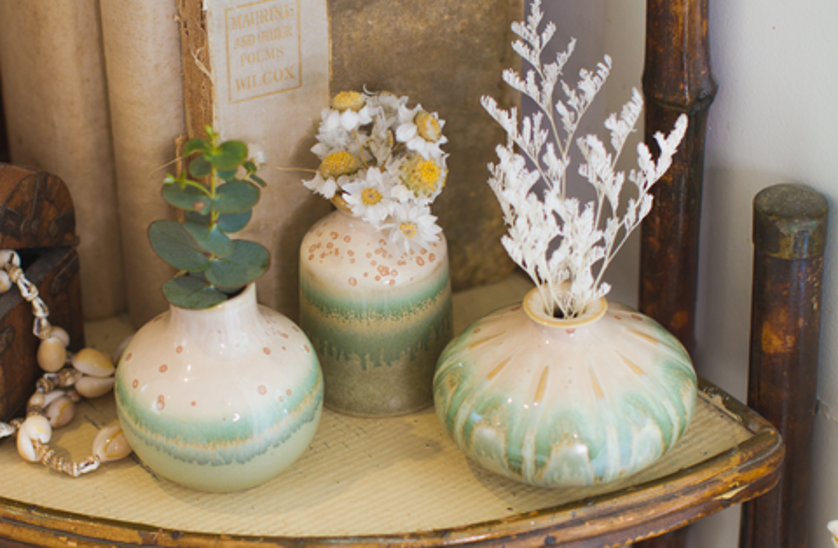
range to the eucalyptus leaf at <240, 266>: 51.9 cm.
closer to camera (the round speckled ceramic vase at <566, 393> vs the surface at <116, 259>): The round speckled ceramic vase at <566, 393>.
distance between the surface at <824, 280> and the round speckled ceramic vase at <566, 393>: 12.8 cm.
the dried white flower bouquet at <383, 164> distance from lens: 57.1 cm.
